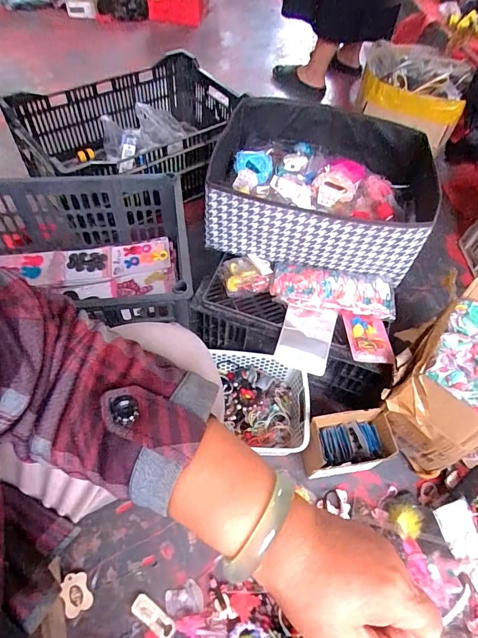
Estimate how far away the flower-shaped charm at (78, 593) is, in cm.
61.3
